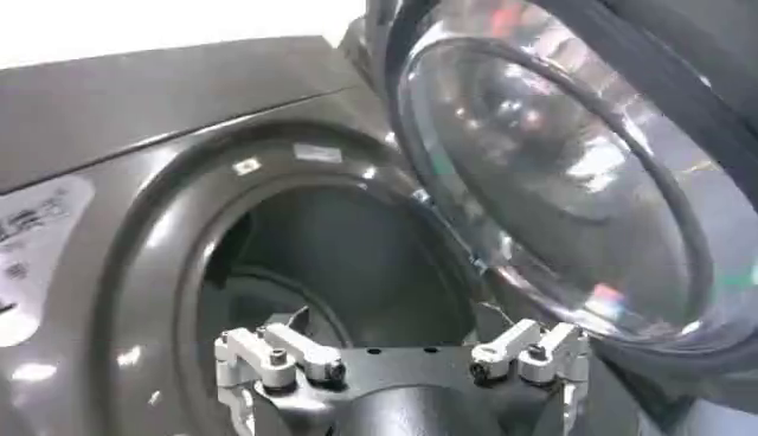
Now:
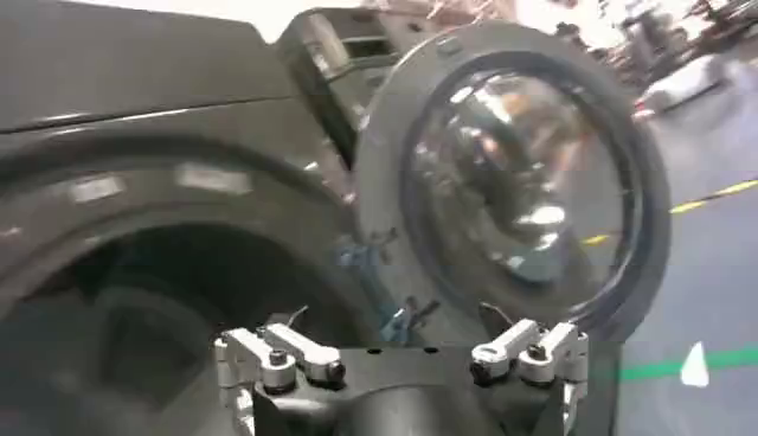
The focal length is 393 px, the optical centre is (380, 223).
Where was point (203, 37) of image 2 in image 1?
[289, 50]
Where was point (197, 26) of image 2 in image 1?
[283, 43]
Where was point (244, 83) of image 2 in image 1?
[324, 80]
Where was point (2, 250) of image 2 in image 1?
[205, 209]
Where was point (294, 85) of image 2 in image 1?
[360, 76]
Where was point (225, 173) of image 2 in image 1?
[325, 148]
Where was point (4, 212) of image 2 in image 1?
[201, 184]
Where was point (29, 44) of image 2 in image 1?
[191, 74]
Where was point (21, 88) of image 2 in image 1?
[194, 103]
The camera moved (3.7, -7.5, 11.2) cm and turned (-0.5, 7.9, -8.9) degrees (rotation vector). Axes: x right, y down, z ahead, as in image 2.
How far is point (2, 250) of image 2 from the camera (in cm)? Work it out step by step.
In image 1: (205, 209)
Lens distortion: small
Corrected for the turn = (205, 209) rotated by (0.5, -7.9, 8.9) degrees = (140, 171)
Parallax in x = 140 - 2 = 138 px
Pixels from centre = 140 - 380 = -240 px
Depth = (focal length × move right - pixels from centre × move ahead) / parallax = (393 × 3.7 - (-240) × 11.2) / 138 = (1454.1 - (-2688)) / 138 = 4142.1 / 138 = 30.0 cm
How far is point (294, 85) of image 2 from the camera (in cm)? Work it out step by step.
In image 1: (360, 76)
Lens distortion: small
Corrected for the turn = (360, 76) rotated by (0.5, -7.9, 8.9) degrees = (329, 65)
Parallax in x = 329 - 294 = 35 px
Pixels from centre = 329 - 380 = -51 px
Depth = (focal length × move right - pixels from centre × move ahead) / parallax = (393 × 3.7 - (-51) × 11.2) / 35 = (1454.1 - (-571.2)) / 35 = 2025.3 / 35 = 57.9 cm
